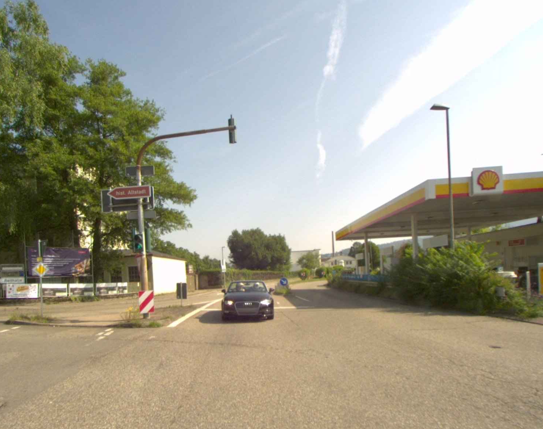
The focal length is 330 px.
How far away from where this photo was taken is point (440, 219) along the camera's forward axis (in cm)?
2301

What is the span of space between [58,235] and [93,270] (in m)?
8.00

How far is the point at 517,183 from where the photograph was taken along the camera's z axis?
1597 cm

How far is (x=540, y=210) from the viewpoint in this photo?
20.9 meters

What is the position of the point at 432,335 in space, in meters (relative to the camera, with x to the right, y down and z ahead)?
(4.22, 3.21, 8.87)

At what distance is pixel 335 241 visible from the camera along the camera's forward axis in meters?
34.3

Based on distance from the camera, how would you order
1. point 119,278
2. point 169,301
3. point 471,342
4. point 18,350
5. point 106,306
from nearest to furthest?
point 18,350, point 471,342, point 106,306, point 169,301, point 119,278

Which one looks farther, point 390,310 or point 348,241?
point 348,241

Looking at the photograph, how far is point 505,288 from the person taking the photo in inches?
463

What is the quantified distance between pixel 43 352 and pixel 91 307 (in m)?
11.0

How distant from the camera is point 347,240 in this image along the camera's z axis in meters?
34.3

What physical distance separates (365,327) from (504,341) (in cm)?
337

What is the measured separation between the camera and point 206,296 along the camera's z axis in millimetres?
26528

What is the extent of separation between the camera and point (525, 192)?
15918mm

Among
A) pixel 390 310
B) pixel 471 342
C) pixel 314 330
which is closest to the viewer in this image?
pixel 471 342

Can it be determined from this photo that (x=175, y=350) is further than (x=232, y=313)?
No

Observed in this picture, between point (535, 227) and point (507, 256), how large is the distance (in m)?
2.98

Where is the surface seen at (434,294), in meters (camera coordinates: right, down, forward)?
(6.24, 3.16, 13.29)

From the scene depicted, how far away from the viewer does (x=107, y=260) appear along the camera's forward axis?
21222 millimetres

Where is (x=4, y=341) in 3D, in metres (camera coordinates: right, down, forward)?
(-7.12, 3.31, 7.78)

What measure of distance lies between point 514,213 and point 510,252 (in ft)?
20.4

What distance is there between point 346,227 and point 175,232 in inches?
586

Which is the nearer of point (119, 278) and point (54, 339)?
point (54, 339)
